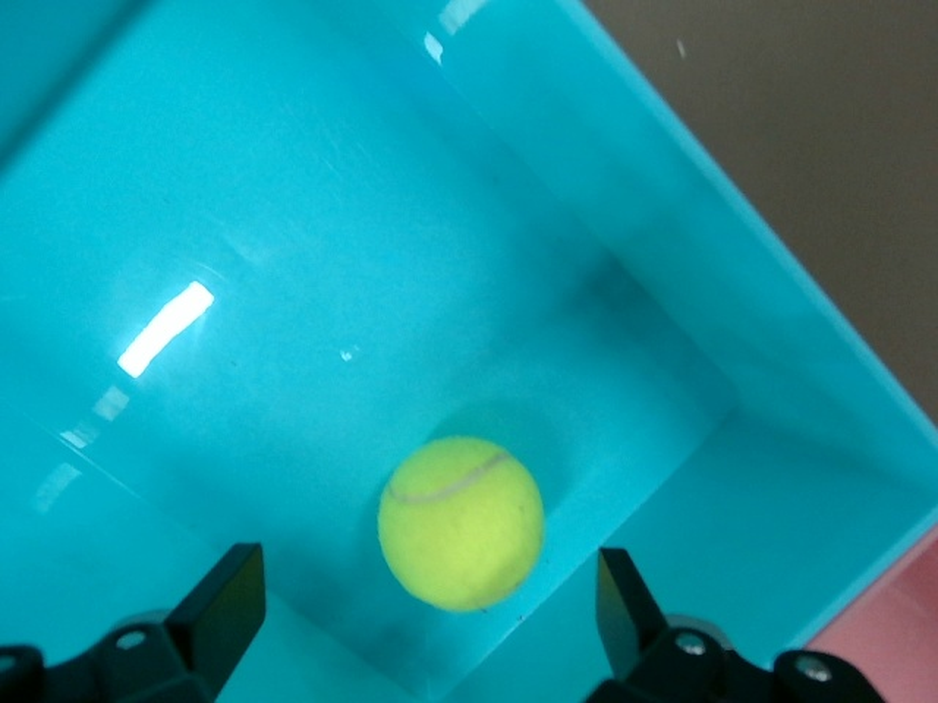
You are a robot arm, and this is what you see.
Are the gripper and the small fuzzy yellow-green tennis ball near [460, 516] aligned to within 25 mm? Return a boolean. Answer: True
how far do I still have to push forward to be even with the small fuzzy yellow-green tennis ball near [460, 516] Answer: In the gripper's forward direction, the gap from the tips to the small fuzzy yellow-green tennis ball near [460, 516] measures 55 mm.
